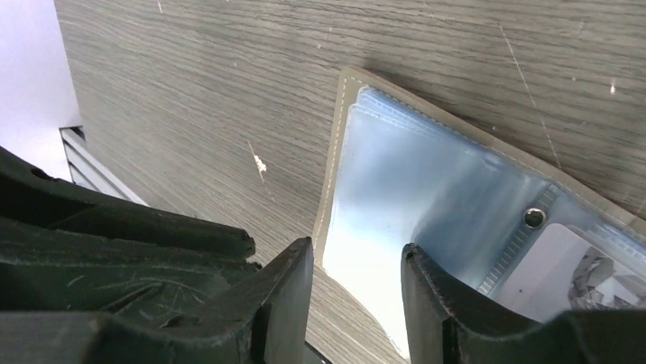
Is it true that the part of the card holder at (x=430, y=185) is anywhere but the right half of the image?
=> No
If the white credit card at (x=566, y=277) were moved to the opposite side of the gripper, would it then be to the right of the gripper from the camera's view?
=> No
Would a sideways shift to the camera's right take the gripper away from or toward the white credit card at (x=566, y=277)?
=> Toward
